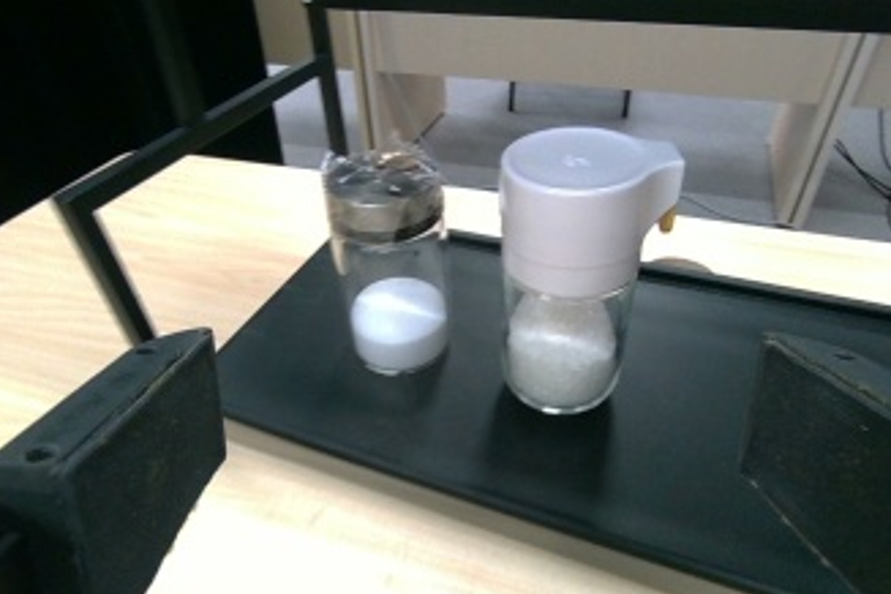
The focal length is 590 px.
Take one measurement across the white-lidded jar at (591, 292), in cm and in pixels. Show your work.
Real span ≈ 12.9 cm
Opposite edges: (591, 129), (591, 407)
Span in pixels = 407 - 129 = 278 px
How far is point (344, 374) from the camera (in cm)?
33.3
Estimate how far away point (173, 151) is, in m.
0.282
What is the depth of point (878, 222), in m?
1.518
